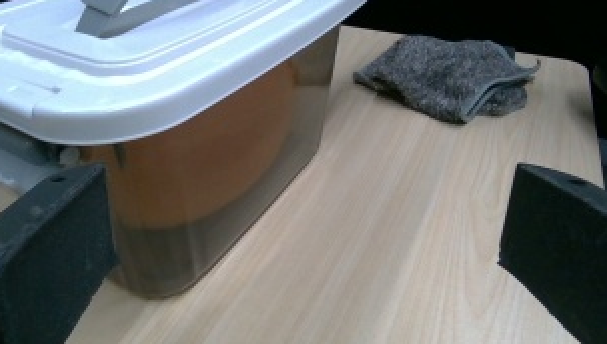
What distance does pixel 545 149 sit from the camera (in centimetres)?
37.2

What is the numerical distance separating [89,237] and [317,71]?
24.3cm

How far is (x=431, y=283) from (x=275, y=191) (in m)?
0.12

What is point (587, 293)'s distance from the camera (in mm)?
78

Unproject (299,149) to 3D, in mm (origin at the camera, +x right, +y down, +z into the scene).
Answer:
(-4, -17, 321)

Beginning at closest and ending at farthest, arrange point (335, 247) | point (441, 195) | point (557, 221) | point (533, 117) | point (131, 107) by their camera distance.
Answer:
point (557, 221), point (131, 107), point (335, 247), point (441, 195), point (533, 117)

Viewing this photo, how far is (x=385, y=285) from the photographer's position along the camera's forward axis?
0.845ft

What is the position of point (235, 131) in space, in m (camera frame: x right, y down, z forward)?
(-0.036, -0.022, 0.228)

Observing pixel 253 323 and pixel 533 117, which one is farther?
pixel 533 117

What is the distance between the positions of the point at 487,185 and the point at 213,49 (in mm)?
233

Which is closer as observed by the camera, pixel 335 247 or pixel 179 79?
pixel 179 79

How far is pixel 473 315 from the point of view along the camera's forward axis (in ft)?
0.80

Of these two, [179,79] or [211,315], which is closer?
[179,79]

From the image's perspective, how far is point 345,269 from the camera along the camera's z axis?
0.27 m

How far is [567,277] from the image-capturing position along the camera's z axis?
3.23 inches

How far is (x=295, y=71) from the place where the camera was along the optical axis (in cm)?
26.8

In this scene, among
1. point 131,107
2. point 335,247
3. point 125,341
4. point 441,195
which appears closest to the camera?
point 131,107

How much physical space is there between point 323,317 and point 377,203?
102mm

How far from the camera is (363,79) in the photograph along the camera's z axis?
1.486ft

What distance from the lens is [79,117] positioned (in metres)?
0.15

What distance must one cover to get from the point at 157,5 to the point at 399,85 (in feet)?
0.83

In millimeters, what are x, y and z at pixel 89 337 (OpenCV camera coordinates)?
(-112, 87, 223)

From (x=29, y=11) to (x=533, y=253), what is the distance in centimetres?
26.9
